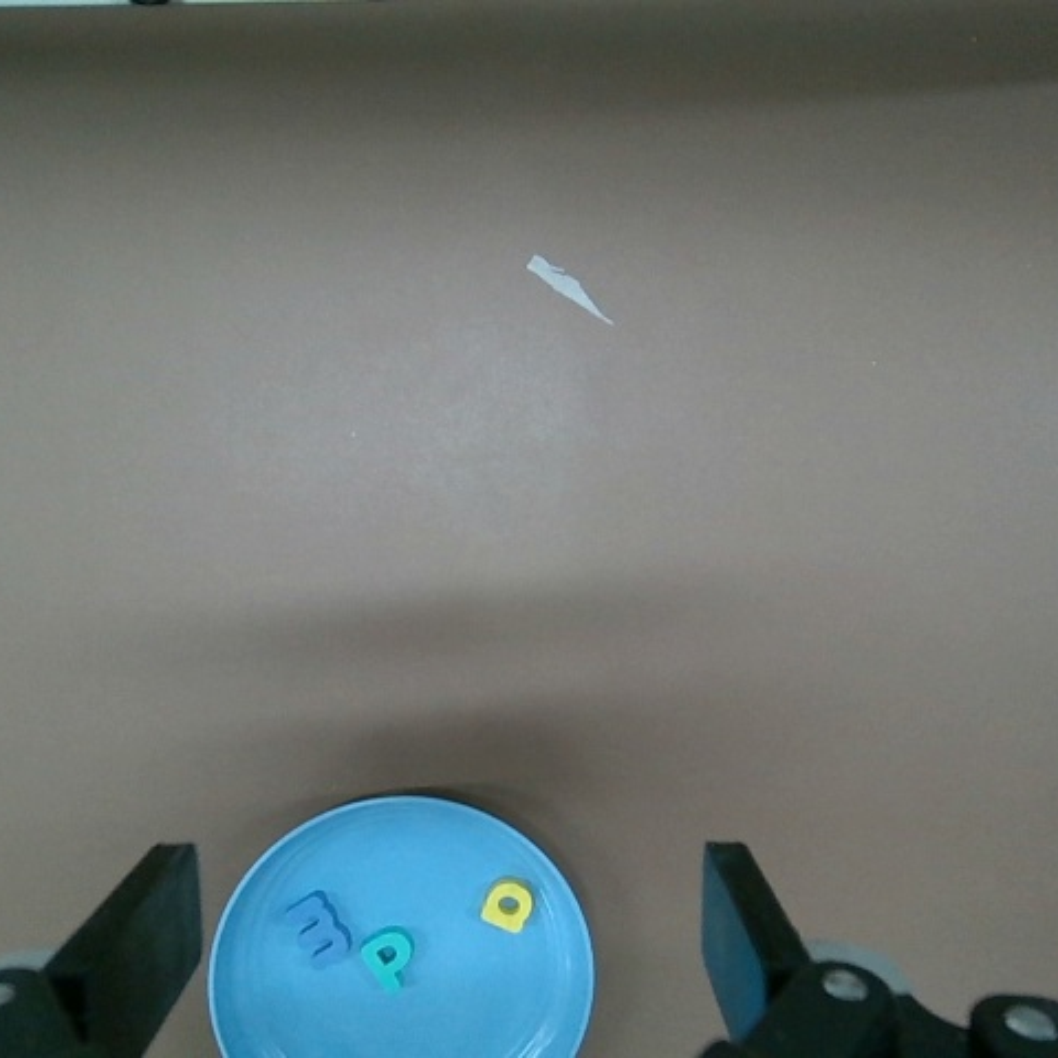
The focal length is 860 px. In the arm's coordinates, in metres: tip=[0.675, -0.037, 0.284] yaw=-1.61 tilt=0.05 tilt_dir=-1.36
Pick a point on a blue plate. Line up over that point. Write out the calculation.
Blue plate: pixel (435, 871)
Where the gripper would land: (462, 614)
Gap right in the image ≈ -0.018 m
Gap up in the image ≈ -0.137 m
Image right, in the arm's axes = (cos(yaw), sin(yaw)) = (cos(-1.61), sin(-1.61)) = (-0.039, -0.999)
Image up, in the arm's axes = (-sin(yaw), cos(yaw)) = (0.999, -0.039)
Move = gap right × image right + gap up × image up = -0.018 × (-0.039, -0.999) + (-0.137) × (0.999, -0.039) = (-0.136, 0.023) m
New position = tip + move = (0.675, -0.037) + (-0.136, 0.023) = (0.539, -0.014) m
Distance to move = √((-0.136)² + 0.023²) = 0.138 m
Already lined up (within 0.02 m)? 0.138 ≥ 0.02, so no
